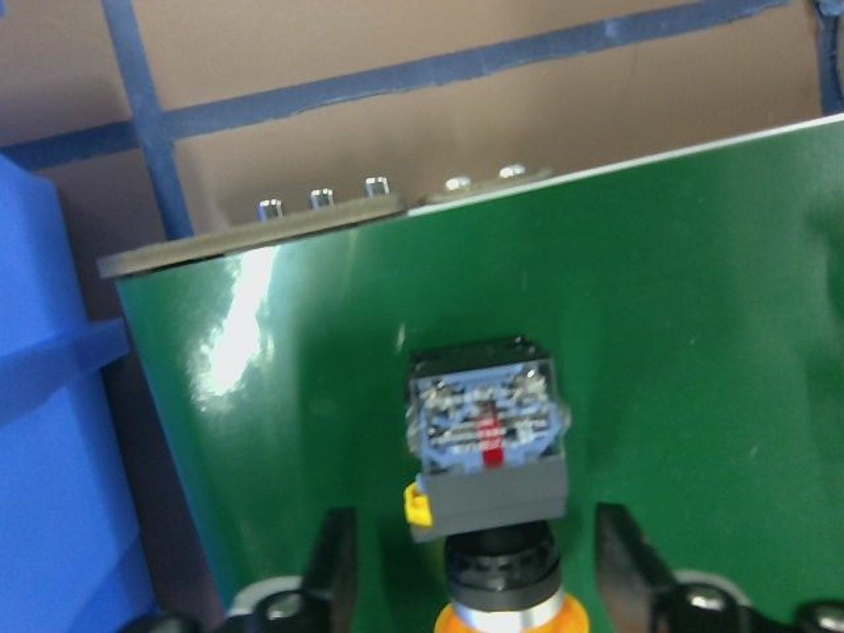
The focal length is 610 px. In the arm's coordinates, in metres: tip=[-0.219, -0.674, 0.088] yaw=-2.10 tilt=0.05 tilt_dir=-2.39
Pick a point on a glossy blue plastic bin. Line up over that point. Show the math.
Glossy blue plastic bin: at (74, 574)
Spot straight below the gripper: (472, 538)
Offset right in the picture ≈ -0.118 m
Offset up in the picture ≈ -0.019 m
Picture right, in the arm's axes = (cos(yaw), sin(yaw)) = (cos(-2.10), sin(-2.10)) = (-0.505, -0.863)
Picture up, in the arm's axes = (-sin(yaw), cos(yaw)) = (0.863, -0.505)
Move = offset right * picture right + offset up * picture up = -0.118 * (-0.505, -0.863) + (-0.019) * (0.863, -0.505) = (0.043, 0.111) m
Goal = tip + move = (-0.219, -0.674) + (0.043, 0.111) = (-0.176, -0.563) m
Distance to move = sqrt(0.043^2 + 0.111^2) = 0.119 m
Lined up to begin with (within 0.02 m)? 0.119 >= 0.02, so no
